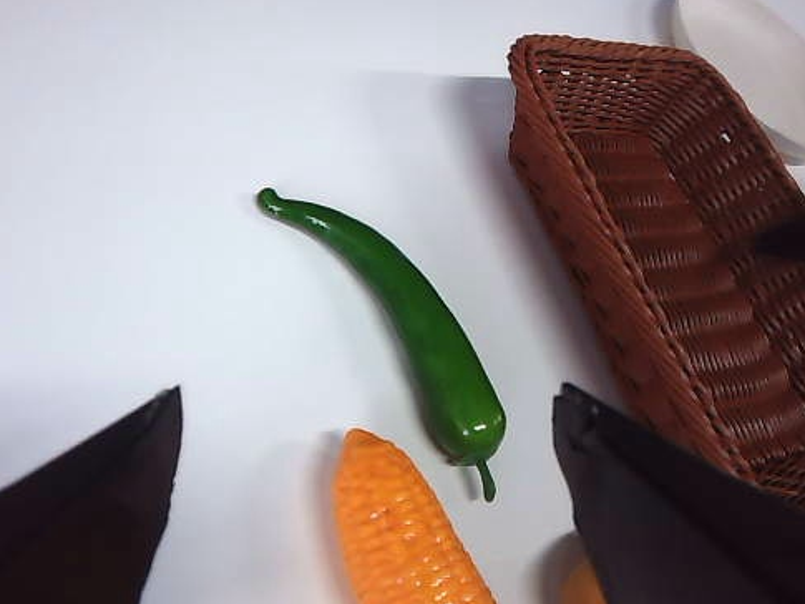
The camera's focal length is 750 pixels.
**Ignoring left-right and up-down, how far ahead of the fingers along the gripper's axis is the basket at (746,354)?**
About 11.3 inches

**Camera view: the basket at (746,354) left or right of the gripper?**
Right

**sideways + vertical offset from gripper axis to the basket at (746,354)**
Right 8.8 inches, down 5.4 inches

